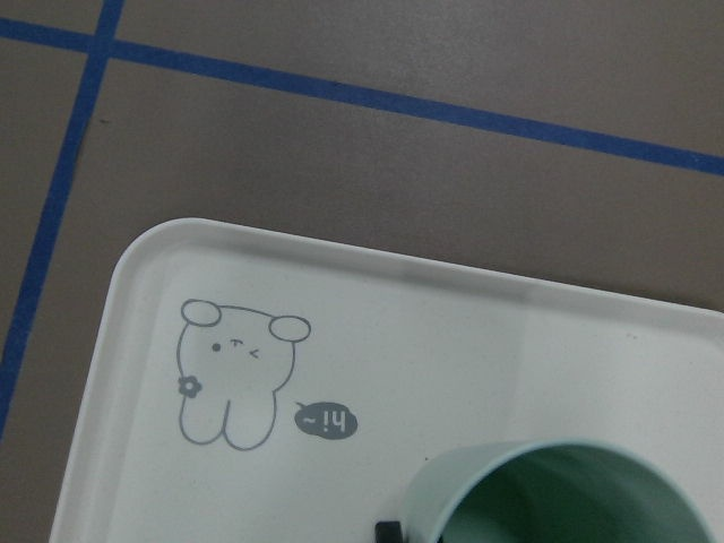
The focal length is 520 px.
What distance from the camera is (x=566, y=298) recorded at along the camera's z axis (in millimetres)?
251

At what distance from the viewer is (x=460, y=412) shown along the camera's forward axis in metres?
0.242

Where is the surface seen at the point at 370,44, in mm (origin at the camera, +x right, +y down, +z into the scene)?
(4, -116, 268)

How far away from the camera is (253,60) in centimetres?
26.3

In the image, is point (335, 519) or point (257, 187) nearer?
point (335, 519)

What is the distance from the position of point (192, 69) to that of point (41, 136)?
0.261 feet

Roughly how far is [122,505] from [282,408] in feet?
0.260

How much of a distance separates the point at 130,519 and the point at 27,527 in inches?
1.80

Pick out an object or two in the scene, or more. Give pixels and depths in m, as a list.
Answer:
- rabbit drawing (232,373): 0.238 m

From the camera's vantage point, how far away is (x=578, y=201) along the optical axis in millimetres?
262

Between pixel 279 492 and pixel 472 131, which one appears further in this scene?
pixel 472 131

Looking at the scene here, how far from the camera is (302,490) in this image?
0.233m

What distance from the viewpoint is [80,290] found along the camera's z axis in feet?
0.796

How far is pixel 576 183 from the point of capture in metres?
0.264

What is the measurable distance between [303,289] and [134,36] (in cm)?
15.4

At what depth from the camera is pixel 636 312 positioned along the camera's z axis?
252 millimetres

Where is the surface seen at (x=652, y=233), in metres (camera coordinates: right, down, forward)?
(0.146, -0.018, 0.262)
